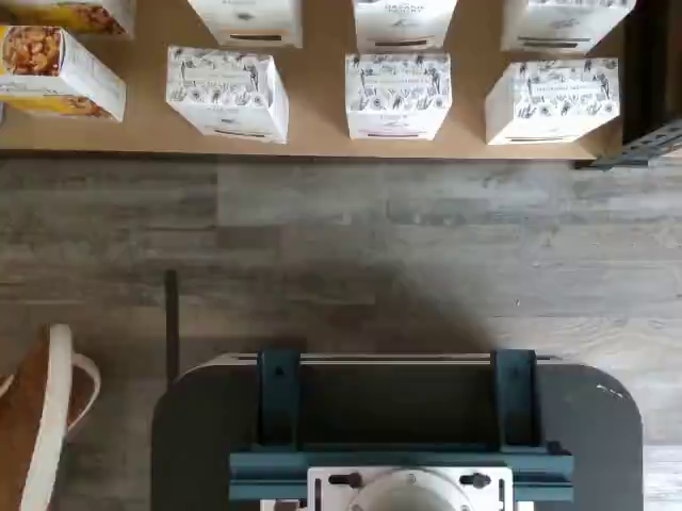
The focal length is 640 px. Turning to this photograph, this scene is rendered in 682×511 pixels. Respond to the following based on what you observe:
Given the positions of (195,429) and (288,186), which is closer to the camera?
(195,429)

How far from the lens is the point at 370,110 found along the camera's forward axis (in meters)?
0.744

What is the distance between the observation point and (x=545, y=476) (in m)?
0.602

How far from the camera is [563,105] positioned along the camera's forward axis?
0.730m

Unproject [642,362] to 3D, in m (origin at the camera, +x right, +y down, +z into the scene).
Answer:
(0.440, 0.144, 0.976)

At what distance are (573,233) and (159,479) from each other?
677 mm

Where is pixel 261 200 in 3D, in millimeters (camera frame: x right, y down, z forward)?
(-138, -104, 1003)

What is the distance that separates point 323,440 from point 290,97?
50.1 centimetres

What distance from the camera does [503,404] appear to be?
63.0 centimetres

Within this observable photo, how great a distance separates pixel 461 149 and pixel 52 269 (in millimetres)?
657

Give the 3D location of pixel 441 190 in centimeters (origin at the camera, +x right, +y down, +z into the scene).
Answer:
(14.1, -11.9, 99.0)

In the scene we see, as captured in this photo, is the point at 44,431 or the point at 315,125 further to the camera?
the point at 315,125

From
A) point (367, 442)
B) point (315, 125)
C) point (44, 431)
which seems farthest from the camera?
point (315, 125)

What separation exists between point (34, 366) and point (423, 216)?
0.578 meters

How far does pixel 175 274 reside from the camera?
3.303 ft

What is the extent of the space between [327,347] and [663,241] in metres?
0.533

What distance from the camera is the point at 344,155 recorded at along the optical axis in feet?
3.055

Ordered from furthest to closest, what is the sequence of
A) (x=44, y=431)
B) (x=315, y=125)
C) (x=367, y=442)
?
(x=315, y=125)
(x=44, y=431)
(x=367, y=442)

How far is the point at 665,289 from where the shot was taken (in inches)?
38.37

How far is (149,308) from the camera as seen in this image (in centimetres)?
100.9

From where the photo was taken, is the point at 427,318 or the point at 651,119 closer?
the point at 651,119

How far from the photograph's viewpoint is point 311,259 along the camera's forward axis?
999mm

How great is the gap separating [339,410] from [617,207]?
57.3cm
